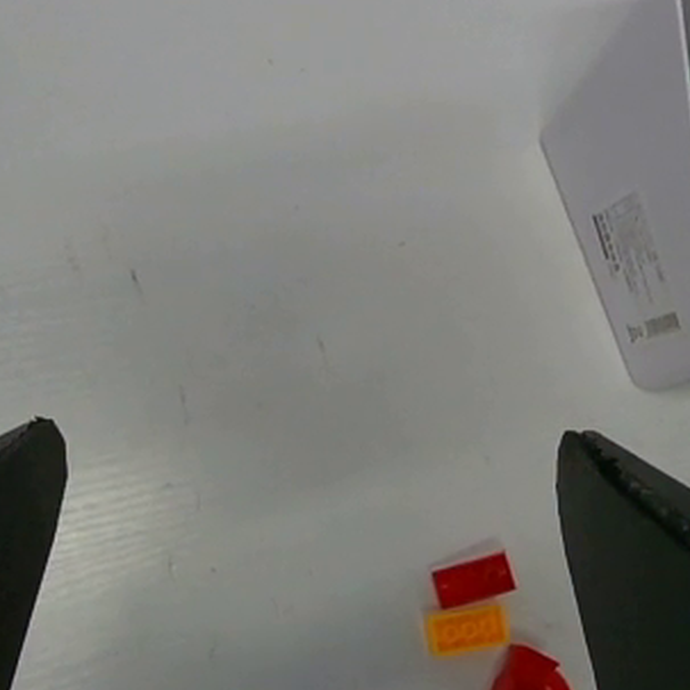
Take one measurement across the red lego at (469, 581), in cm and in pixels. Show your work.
Real size ≈ 3.2 cm
Edges: (436, 591), (510, 570)
Apparent size = √((510 − 436)² + (591 − 570)²) = 77 px
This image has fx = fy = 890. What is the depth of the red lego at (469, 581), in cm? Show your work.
Distance = focal length × real size / apparent size = 890 × 3.2 / 77 = 37.0 cm
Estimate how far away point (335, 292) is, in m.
0.405
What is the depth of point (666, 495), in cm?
11.0
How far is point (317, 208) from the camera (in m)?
0.415
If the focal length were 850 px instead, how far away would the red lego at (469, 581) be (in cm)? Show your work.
Distance = focal length × real size / apparent size = 850 × 3.2 / 77 = 35.3 cm
